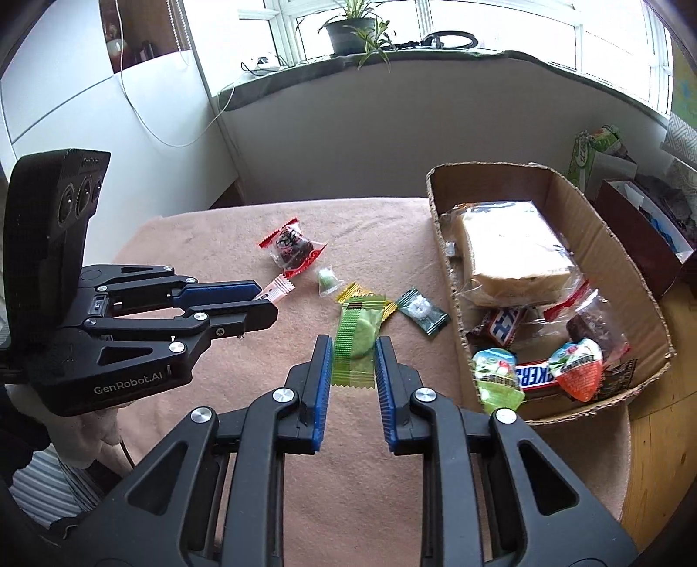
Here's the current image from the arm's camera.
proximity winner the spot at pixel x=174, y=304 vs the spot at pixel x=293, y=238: The spot at pixel x=174, y=304.
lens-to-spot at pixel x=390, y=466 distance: 6 inches.
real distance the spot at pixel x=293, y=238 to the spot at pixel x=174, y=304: 6 inches.
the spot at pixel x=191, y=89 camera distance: 22 inches.
